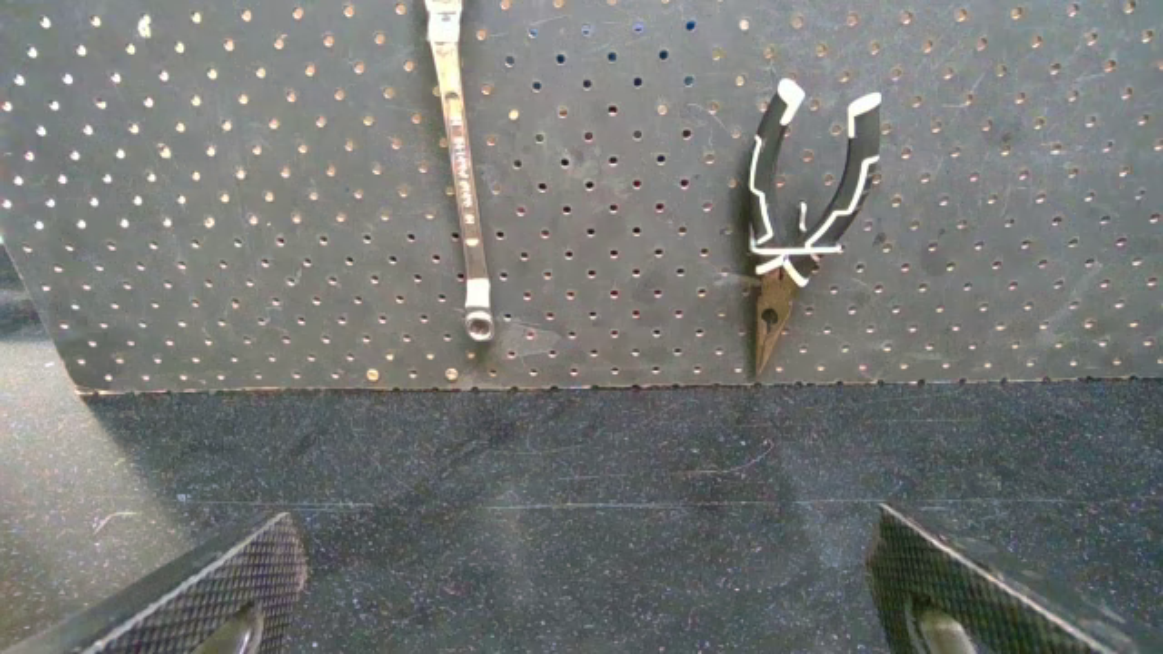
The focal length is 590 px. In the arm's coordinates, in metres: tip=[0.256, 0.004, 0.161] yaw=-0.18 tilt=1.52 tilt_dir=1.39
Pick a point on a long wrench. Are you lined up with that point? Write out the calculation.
Long wrench: pixel (478, 298)
Spot straight below the gripper: below the image
Gap right in the image ≈ -0.069 m
Gap up in the image ≈ 0.228 m
Image right, in the arm's axes = (cos(yaw), sin(yaw)) = (cos(-0.18), sin(-0.18)) = (0.984, -0.179)
Image up, in the arm's axes = (-sin(yaw), cos(yaw)) = (0.179, 0.984)
Move = gap right × image right + gap up × image up = -0.069 × (0.984, -0.179) + 0.228 × (0.179, 0.984) = (-0.027, 0.237) m
Target = tip + move = (0.256, 0.004) + (-0.027, 0.237) = (0.229, 0.241) m
Length of the move = √((-0.027)² + 0.237²) = 0.239 m
Lined up (within 0.02 m)? 0.239 ≥ 0.02, so no
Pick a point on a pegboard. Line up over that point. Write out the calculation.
Pegboard: pixel (231, 235)
Spot straight below the gripper: below the image
Gap right in the image ≈ -0.215 m
Gap up in the image ≈ 0.243 m
Image right, in the arm's axes = (cos(yaw), sin(yaw)) = (cos(-0.18), sin(-0.18)) = (0.984, -0.179)
Image up, in the arm's axes = (-sin(yaw), cos(yaw)) = (0.179, 0.984)
Move = gap right × image right + gap up × image up = -0.215 × (0.984, -0.179) + 0.243 × (0.179, 0.984) = (-0.168, 0.278) m
Target = tip + move = (0.256, 0.004) + (-0.168, 0.278) = (0.088, 0.282) m
Length of the move = √((-0.168)² + 0.278²) = 0.325 m
Lined up already (within 0.02 m)? 0.325 ≥ 0.02, so no
